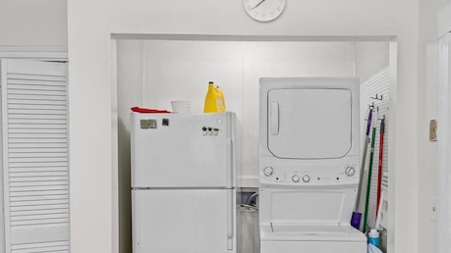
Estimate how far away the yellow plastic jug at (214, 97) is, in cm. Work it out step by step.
Opposite edges: (213, 81), (213, 113)
Real size ≈ 25.2 cm
Size in the image = 113 - 81 = 32 px
Focal length ≈ 420 px
Distance = focal length · real size / size in the image = 420 · 25.2 / 32 = 330.8 cm
